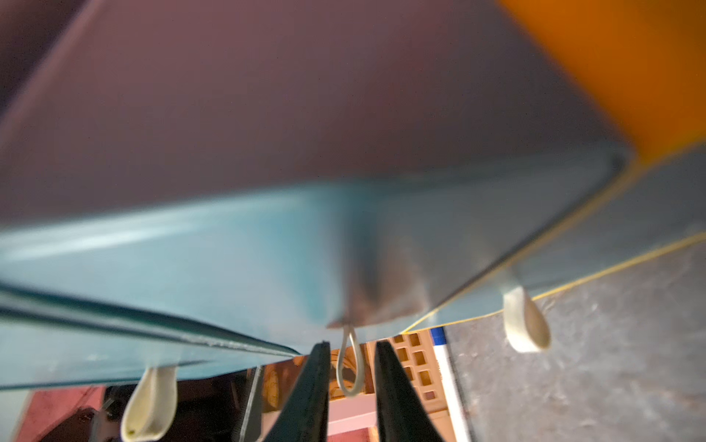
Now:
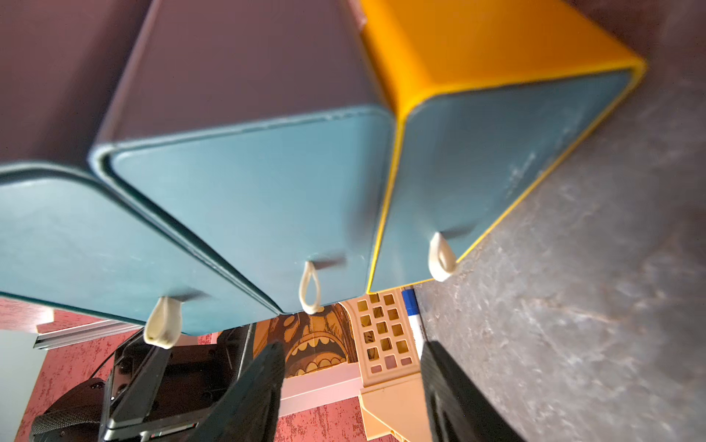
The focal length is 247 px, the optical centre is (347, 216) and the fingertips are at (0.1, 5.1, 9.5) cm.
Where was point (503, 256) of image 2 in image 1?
[600, 317]
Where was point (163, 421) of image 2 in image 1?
out of view
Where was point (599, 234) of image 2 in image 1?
out of view
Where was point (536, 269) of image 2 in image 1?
[670, 350]
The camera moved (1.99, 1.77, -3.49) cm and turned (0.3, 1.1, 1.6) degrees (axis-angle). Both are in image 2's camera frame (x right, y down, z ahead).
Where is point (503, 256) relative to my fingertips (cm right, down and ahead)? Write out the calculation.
Same point in image 1: (600, 317)
Lens distortion: small
Without the rotation = (600, 317) rotated by (-0.3, -1.1, -1.6) degrees = (594, 310)
Shift in x = 594 - 503 = 91 px
Pixels from centre = 594 - 347 = 247 px
Depth = (focal length * move right - pixels from centre * move ahead) / shift = (247 * 1.99 - 247 * (-3.49)) / 91 = (491.53 - (-862.03)) / 91 = 1353.56 / 91 = 14.9 cm
Right of the camera: about 9.5 cm
Down from the camera: about 2.2 cm
From the fingertips = (right, down, depth) - fingertips = (9.5, 2.2, 14.9) - (0.1, 5.1, 9.5) = (9.4, -2.9, 5.4) cm
Between the fingers? no
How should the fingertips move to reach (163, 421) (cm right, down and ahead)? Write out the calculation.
Same point in image 1: out of view, so can't triangulate
Depth: about 19.0 cm
Right of the camera: about -14.2 cm
Down from the camera: about 14.7 cm
From the fingertips = (right, down, depth) - fingertips = (-14.2, 14.7, 19.0) - (0.1, 5.1, 9.5) = (-14.3, 9.6, 9.5) cm
Between the fingers? no
